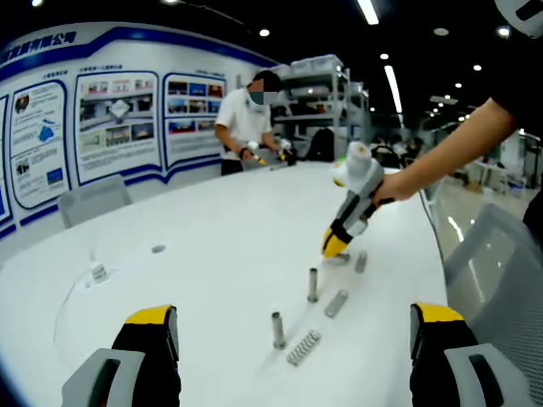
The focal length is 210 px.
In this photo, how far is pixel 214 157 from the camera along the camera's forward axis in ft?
8.709

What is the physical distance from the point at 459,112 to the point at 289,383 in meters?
6.689

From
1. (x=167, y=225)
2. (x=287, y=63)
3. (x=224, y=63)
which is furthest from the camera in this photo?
(x=287, y=63)

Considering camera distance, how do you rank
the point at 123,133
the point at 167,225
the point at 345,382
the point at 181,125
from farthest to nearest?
the point at 181,125
the point at 123,133
the point at 167,225
the point at 345,382

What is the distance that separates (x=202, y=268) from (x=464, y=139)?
0.515 m

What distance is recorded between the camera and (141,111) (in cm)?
171.6

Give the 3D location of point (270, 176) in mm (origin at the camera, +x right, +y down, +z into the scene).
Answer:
(-10, -167, 1281)

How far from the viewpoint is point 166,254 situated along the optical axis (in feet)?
1.437

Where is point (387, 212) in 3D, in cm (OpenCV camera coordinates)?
(36.9, 2.9, 60.2)

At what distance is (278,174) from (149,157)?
150.3 cm

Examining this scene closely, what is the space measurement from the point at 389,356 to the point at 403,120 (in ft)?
20.318

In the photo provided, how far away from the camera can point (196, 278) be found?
1.168 feet

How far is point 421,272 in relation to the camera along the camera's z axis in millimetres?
307

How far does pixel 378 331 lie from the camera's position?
0.213 metres

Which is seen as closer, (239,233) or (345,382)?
(345,382)

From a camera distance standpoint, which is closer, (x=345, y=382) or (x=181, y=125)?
(x=345, y=382)

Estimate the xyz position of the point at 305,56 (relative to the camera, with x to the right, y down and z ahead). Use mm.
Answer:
(622, -2986, 3491)

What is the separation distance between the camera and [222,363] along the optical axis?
0.630ft

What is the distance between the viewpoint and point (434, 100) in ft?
12.834

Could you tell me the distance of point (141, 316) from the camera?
80mm

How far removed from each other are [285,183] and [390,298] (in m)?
0.852

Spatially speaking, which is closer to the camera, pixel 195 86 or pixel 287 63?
pixel 195 86

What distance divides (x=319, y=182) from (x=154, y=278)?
89.0 cm
